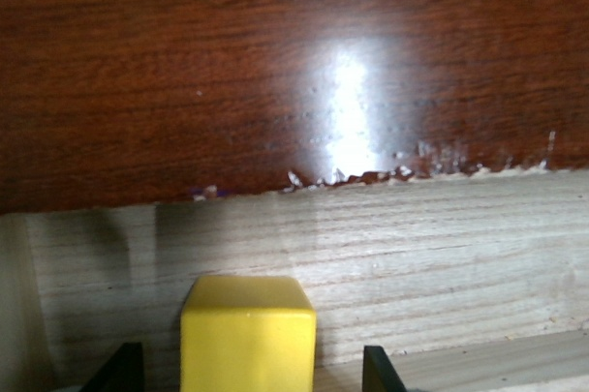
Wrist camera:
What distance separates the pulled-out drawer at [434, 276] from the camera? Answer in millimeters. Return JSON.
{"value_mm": 192}

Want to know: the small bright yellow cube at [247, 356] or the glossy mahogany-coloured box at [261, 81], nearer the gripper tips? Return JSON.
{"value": "small bright yellow cube"}

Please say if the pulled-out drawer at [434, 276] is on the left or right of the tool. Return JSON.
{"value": "right"}

